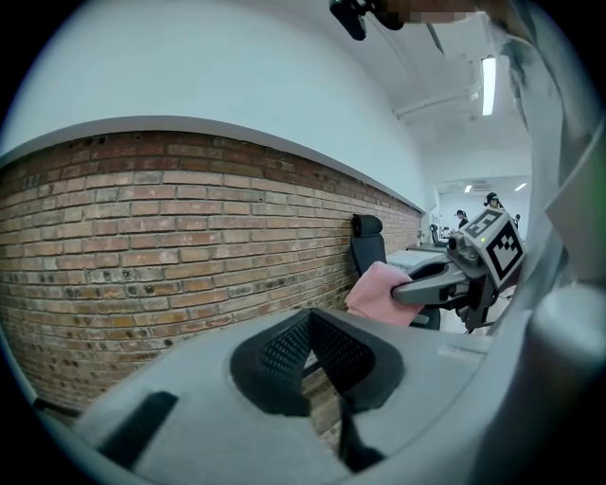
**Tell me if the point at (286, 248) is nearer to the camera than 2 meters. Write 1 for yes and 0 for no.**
1

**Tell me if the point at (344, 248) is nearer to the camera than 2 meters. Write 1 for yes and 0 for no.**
1

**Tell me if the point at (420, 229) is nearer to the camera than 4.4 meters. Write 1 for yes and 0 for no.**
1

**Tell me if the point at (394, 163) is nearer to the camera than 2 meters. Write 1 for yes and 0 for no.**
1

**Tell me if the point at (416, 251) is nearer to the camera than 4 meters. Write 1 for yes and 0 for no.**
1

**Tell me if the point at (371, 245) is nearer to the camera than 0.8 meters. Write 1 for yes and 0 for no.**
0

